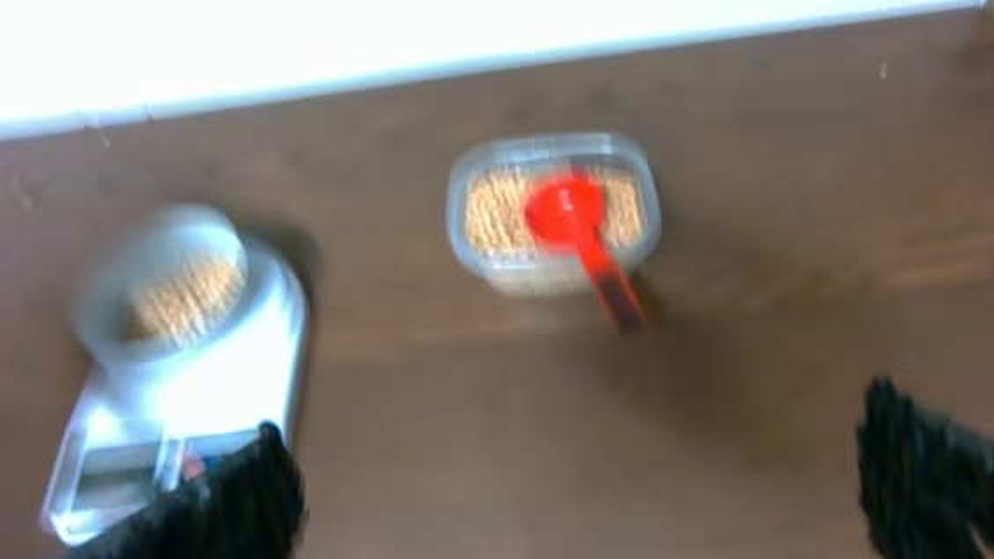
### How much further along its pointing direction must the tool tip go to reach the level of the red-orange plastic scoop? [inches]
14.0 in

